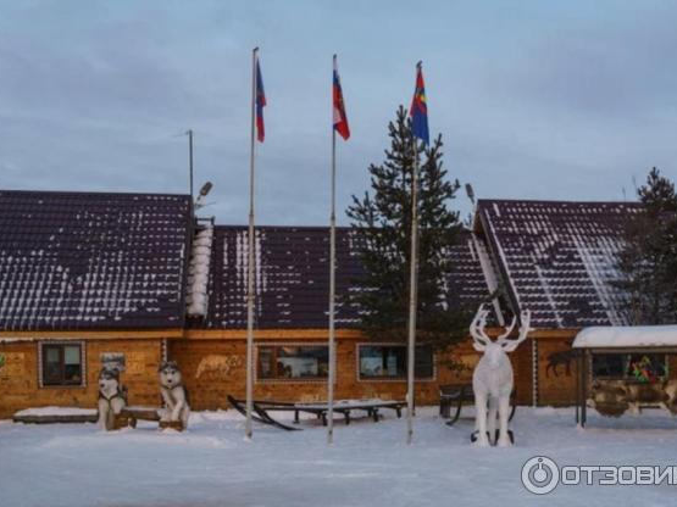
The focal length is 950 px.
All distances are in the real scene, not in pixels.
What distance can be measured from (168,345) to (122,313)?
4.86 feet

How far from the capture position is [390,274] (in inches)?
953

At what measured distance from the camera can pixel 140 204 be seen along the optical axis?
28.8m

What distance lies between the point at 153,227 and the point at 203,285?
101 inches

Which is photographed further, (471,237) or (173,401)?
(471,237)

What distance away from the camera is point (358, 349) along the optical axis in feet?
84.9

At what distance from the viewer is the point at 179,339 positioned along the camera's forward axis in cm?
2517

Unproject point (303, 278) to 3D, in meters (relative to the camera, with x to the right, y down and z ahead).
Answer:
(-1.02, 0.72, 27.48)

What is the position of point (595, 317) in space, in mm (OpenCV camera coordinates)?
(7189, 1789, 26551)

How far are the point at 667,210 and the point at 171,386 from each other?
16.1 m

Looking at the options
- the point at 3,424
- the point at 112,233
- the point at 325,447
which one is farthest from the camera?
the point at 112,233

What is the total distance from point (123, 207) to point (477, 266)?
10841mm

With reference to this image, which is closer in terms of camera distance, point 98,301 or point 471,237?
point 98,301

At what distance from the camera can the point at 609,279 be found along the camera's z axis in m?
28.1

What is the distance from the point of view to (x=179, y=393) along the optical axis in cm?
1965

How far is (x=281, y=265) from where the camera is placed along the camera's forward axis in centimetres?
2798

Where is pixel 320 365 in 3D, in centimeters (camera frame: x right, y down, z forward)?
(-50, 303, 2581)

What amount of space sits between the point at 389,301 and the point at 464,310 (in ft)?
6.45

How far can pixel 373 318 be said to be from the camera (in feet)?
79.5

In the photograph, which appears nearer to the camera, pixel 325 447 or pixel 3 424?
pixel 325 447

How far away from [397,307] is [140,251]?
785 cm

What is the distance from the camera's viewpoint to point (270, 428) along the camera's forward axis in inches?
836

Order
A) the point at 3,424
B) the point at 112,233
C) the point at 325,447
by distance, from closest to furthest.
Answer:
the point at 325,447
the point at 3,424
the point at 112,233
